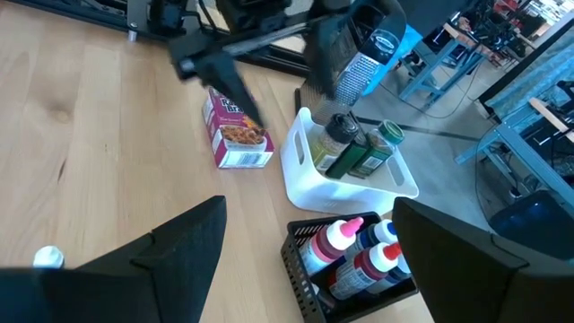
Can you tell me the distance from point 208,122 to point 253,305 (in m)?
0.254

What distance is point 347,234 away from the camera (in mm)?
292

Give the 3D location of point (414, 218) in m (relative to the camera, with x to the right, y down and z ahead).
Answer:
(0.041, 0.019, 0.092)

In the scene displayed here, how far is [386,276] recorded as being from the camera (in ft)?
1.075

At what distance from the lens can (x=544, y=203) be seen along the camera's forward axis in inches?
87.91

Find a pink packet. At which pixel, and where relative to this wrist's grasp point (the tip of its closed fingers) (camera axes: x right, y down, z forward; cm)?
(235, 130), offset (-8.0, -5.9, 29.3)

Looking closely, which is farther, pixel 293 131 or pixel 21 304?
pixel 293 131

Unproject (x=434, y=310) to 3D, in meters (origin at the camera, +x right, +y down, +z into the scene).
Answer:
(0.043, 0.044, 0.084)

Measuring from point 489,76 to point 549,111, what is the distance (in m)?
2.475

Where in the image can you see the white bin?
[349,179]

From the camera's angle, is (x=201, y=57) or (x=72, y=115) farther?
(x=72, y=115)

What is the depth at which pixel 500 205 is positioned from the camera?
109.96 inches

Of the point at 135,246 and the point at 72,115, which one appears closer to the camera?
the point at 135,246

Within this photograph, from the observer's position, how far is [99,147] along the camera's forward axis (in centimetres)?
33.4

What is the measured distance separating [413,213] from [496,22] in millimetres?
4006

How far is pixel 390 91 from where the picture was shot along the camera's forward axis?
3.337 metres

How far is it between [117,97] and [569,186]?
128.04 inches

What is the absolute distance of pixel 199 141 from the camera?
1.350ft

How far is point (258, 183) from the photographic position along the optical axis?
0.415 metres
